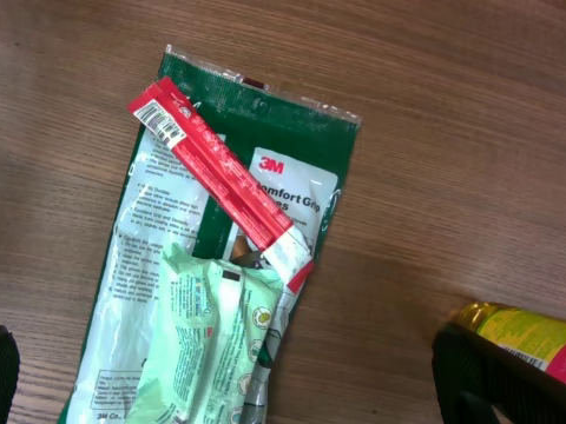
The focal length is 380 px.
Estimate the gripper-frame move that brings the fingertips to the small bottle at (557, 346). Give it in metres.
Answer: right by 0.182 metres; down by 0.090 metres; forward by 0.088 metres
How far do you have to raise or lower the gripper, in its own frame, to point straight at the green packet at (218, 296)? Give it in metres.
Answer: down by 0.068 metres
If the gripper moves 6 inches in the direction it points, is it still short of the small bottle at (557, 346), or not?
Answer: no
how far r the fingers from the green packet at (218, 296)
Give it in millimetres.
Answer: 126 millimetres
